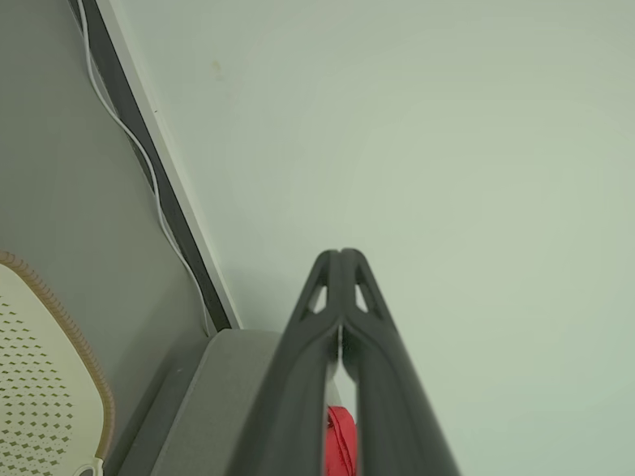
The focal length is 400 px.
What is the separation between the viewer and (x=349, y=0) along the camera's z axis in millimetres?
473

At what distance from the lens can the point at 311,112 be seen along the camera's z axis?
575 millimetres

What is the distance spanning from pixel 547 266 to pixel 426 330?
0.241 meters

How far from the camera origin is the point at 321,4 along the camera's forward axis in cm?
48.2

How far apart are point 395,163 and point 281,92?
7.74 inches

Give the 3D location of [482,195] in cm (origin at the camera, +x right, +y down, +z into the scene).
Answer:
(25.5, -6.5, 60.9)

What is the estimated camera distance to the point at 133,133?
0.644m

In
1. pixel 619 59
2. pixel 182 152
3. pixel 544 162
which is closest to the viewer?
pixel 619 59

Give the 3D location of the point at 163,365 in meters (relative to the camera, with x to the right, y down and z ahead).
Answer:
(-0.274, 0.227, 0.706)

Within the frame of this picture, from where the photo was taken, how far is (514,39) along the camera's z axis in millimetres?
468

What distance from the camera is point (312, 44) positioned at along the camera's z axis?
0.513 metres

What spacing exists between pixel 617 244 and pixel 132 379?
31.19 inches

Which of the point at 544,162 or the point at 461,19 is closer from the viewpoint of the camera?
the point at 461,19

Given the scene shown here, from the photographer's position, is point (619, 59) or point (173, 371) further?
point (173, 371)

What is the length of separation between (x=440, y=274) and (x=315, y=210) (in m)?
0.247

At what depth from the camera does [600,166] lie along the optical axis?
53.5cm

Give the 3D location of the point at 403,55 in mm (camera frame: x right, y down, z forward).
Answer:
(110, -233, 504)

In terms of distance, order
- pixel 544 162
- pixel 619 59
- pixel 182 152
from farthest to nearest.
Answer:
pixel 182 152 → pixel 544 162 → pixel 619 59

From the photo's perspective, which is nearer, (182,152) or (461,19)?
(461,19)

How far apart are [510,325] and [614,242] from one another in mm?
226

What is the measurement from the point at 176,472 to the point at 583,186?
0.678 meters

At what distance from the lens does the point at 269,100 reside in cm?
57.3

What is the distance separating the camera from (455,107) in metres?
0.534
